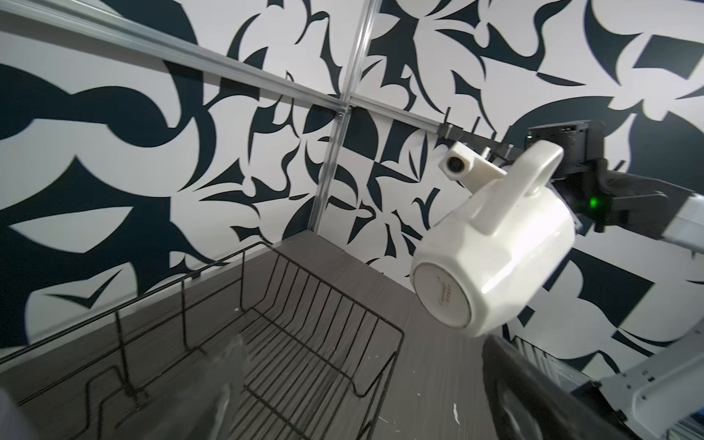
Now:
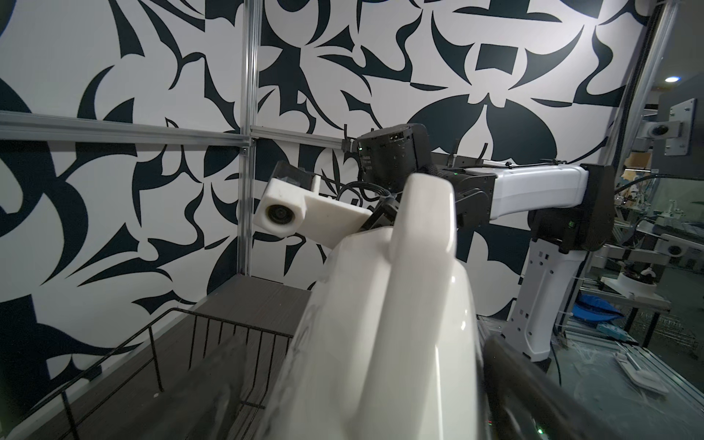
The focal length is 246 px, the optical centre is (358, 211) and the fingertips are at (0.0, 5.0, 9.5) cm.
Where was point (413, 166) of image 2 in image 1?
[579, 158]
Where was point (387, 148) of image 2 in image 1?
[557, 138]
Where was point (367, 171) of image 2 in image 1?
[504, 157]
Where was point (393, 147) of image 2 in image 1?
[563, 138]
